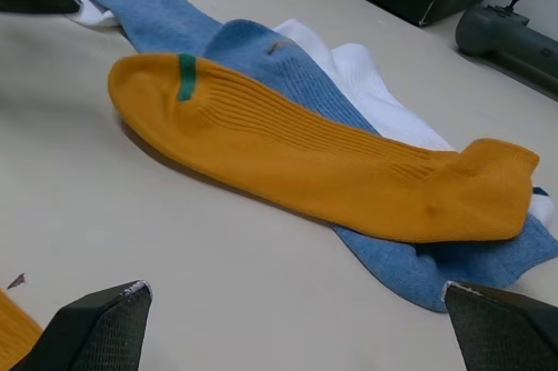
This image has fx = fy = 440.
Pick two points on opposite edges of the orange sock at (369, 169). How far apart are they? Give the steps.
Real size ≈ 19.2 cm
Edges: (111, 98), (526, 213)
Size in pixels = √((526 − 111)² + (213 − 98)²) = 431 px
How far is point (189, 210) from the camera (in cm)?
18.5
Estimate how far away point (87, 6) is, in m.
0.279
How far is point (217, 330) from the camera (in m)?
0.149
